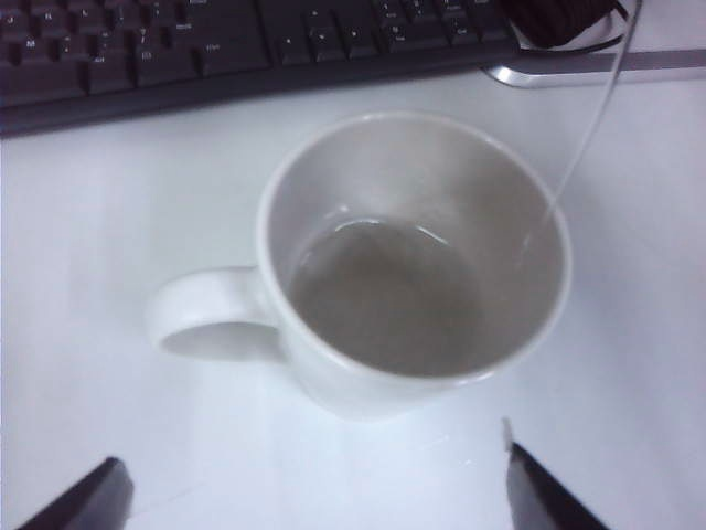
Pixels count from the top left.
How far is pixel (67, 97) from where the picture was taken? Reply in plain English.
From the viewpoint of this photo, pixel (67, 97) is 254 mm away.
Find the white cup and give the pixel.
(414, 258)
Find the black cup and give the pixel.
I can't tell, because I don't see any black cup.
Estimate how far pixel (285, 179) lies from pixel (458, 169) in the physical scene. Reply in plain English.
Pixel (285, 179) lies at a distance from pixel (458, 169) of about 56 mm.
